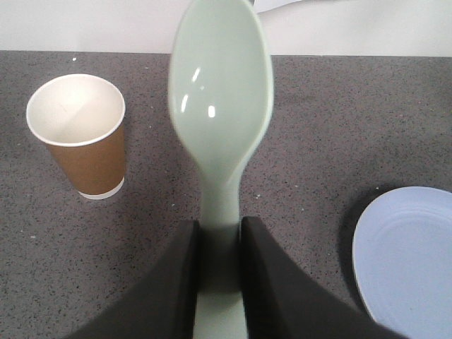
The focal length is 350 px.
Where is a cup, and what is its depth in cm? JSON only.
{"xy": [75, 111], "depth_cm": 38.2}
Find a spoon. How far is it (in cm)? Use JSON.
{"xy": [220, 82], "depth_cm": 13.4}
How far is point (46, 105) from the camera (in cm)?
34.8
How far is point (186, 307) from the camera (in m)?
0.076
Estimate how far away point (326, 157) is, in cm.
49.8
